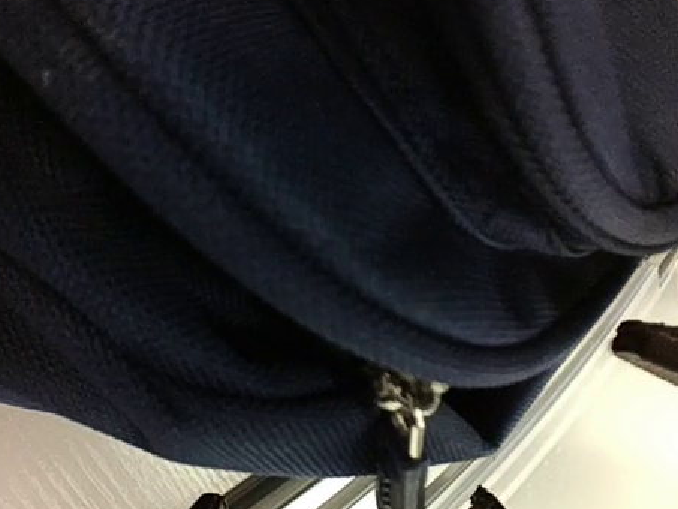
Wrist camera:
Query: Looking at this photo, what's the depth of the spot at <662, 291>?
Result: Approximately 33.5 centimetres.
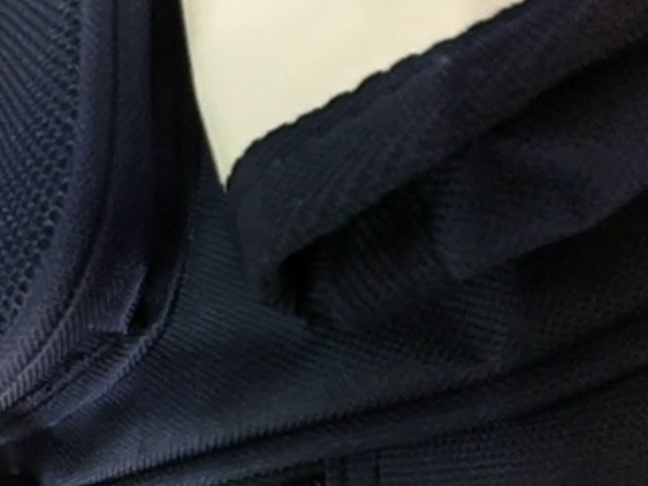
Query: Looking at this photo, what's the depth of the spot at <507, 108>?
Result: Approximately 6.5 centimetres.
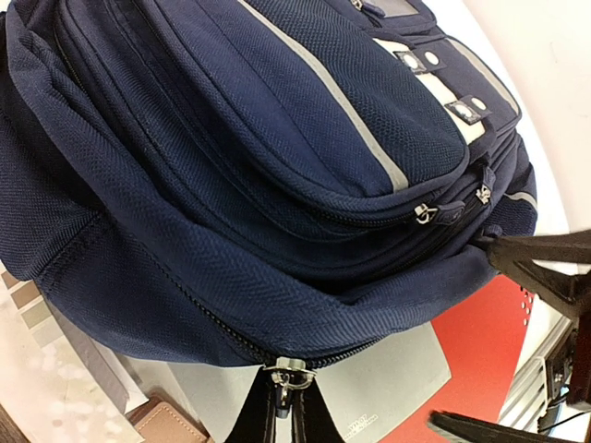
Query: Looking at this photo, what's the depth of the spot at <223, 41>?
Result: Approximately 10.3 centimetres.
